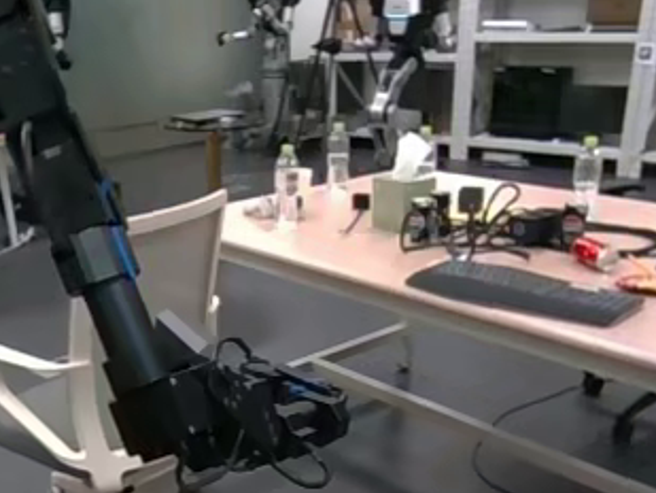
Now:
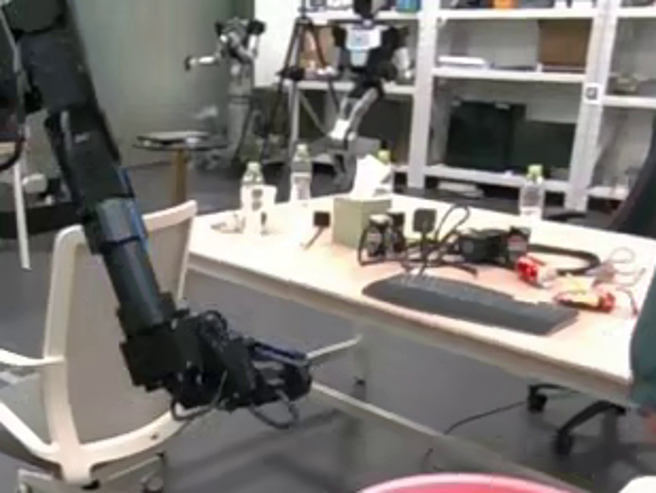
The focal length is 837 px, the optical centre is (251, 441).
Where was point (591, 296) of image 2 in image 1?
out of view
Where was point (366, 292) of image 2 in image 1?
[409, 282]
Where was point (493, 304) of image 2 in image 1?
[548, 293]
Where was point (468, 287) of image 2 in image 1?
[520, 274]
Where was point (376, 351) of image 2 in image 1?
[421, 336]
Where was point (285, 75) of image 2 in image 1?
[321, 47]
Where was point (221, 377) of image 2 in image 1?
[237, 435]
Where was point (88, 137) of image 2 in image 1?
[60, 150]
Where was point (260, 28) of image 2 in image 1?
out of view
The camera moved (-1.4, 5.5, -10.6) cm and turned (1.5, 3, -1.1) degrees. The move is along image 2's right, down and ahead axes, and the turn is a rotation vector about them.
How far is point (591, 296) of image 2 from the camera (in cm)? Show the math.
Match in image 1: out of view, so can't triangulate
Estimated depth ≈ 182.7 cm
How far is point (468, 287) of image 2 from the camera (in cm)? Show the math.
Match in image 1: (520, 274)
Lens distortion: small
With the camera's turn undone = (520, 274) rotated by (-1.5, -3, 1.1) degrees = (474, 304)
Shift in y = 304 - 287 = 17 px
Pixels from centre = 304 - 441 = -137 px
Depth = (focal length · move down - pixels from centre · move ahead) / shift = (837 · 5.5 - (-137) · (-10.6)) / 17 = (4603.5 - 1452.2) / 17 = 3151.3 / 17 = 185.4 cm
